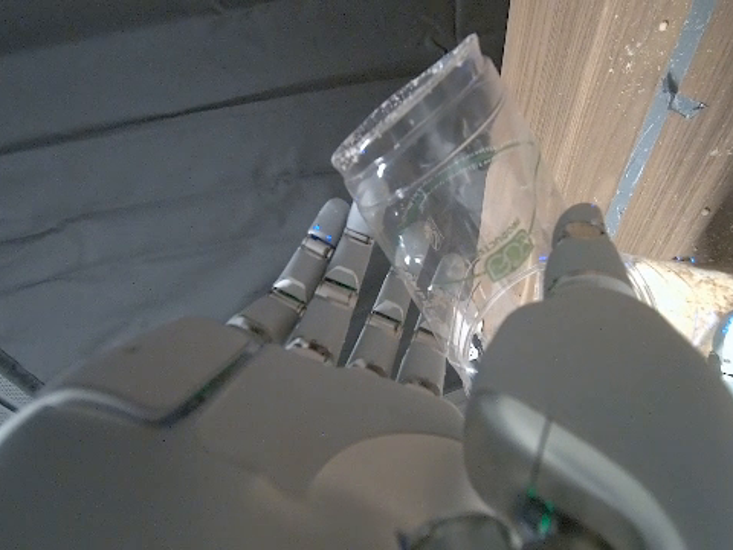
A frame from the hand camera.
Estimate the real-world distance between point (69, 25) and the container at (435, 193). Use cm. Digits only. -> 48.6
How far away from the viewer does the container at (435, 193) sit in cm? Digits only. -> 10.2
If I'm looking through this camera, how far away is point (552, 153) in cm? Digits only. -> 42.5
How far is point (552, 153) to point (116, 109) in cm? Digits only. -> 53.7
